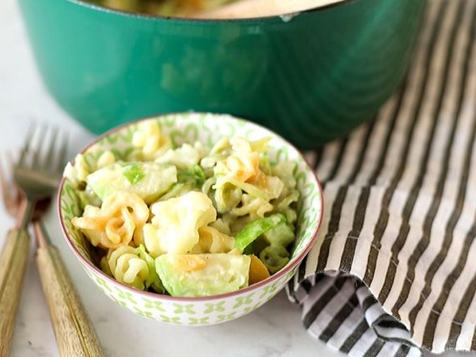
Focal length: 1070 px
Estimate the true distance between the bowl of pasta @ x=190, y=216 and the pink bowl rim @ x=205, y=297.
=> The distance is about 0.038 m.
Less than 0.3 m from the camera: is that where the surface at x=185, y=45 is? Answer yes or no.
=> No
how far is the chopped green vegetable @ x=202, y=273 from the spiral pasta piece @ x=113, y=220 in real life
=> Around 0.050 m.
